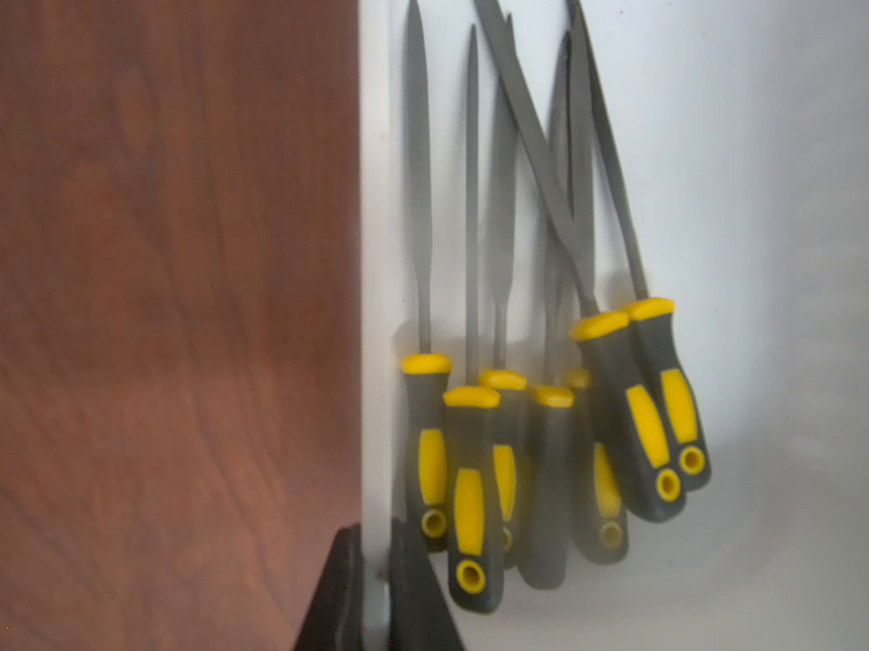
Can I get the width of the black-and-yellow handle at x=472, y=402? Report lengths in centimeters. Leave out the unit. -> 1.5
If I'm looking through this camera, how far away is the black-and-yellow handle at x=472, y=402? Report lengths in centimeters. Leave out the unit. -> 12.8
